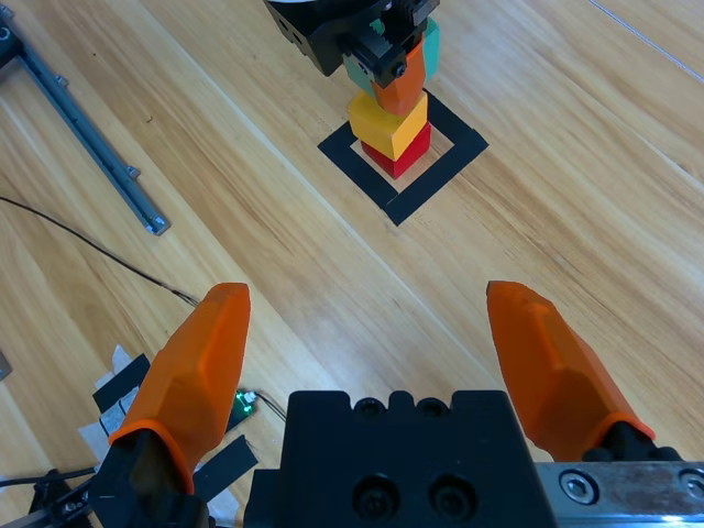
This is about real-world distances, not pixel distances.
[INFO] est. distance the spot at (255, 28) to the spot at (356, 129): 0.187 meters.
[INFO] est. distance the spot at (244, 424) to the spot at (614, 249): 0.315 meters.
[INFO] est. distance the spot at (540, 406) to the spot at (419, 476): 0.057 meters.
